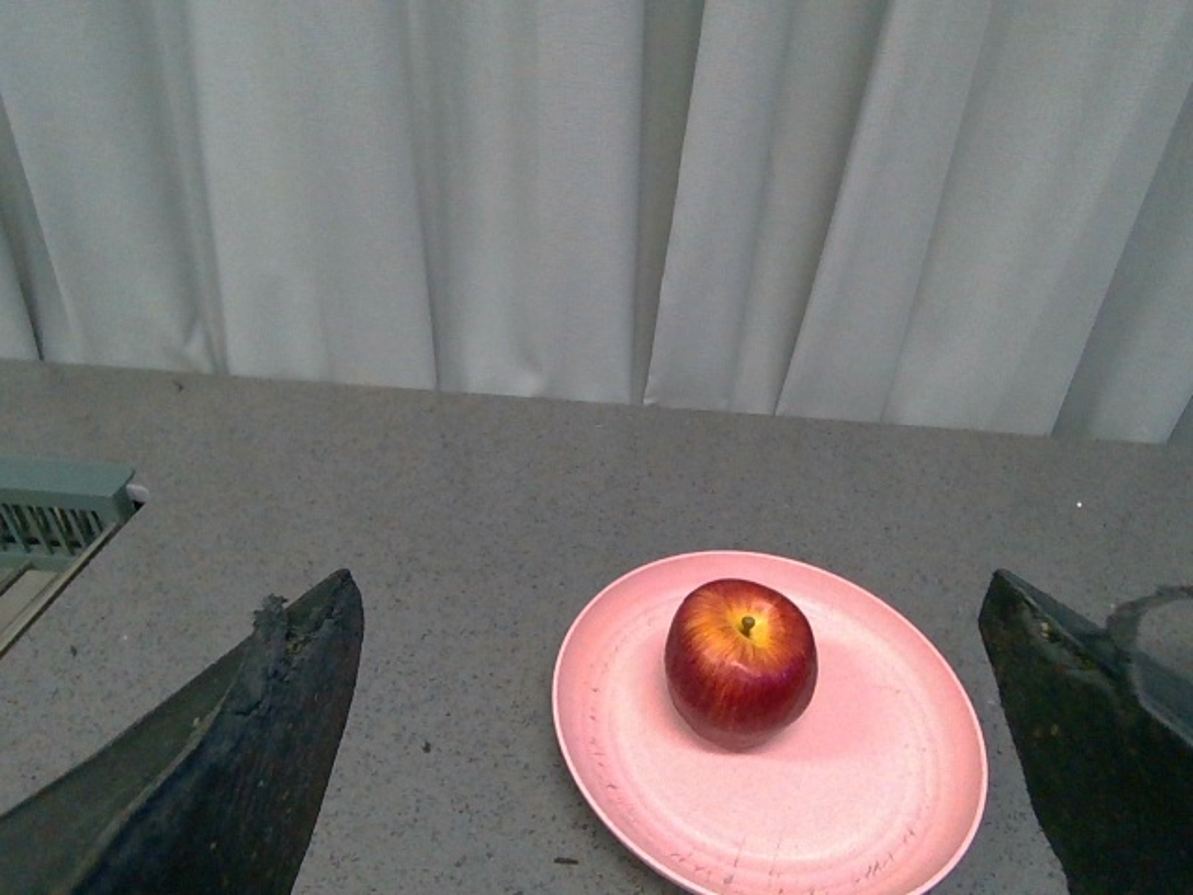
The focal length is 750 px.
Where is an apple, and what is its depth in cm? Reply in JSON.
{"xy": [739, 657], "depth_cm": 36.2}
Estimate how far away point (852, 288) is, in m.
0.637
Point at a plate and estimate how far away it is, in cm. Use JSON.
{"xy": [863, 800], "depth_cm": 37.2}
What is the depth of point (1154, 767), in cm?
7.2
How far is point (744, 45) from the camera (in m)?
0.540
